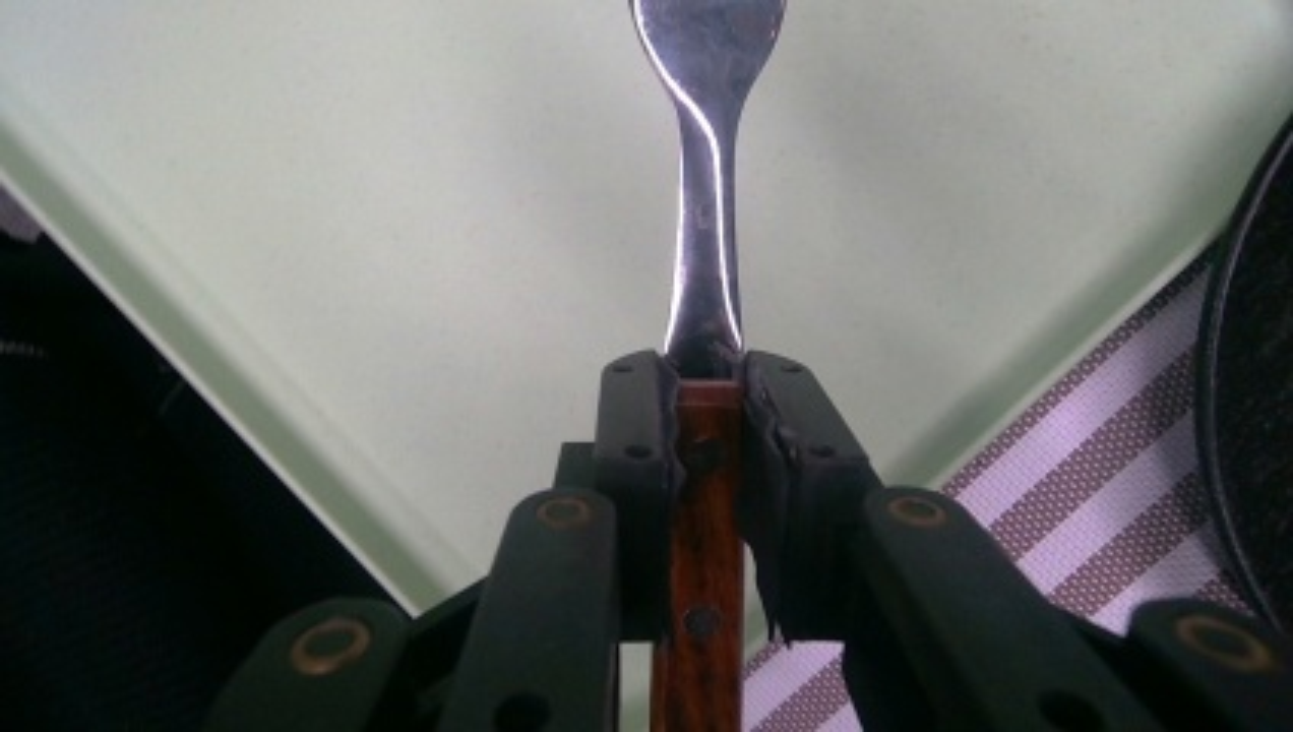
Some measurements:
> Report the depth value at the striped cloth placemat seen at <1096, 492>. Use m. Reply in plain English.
Roughly 0.168 meters.
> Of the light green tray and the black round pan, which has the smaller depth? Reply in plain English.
The black round pan, by the look of it.
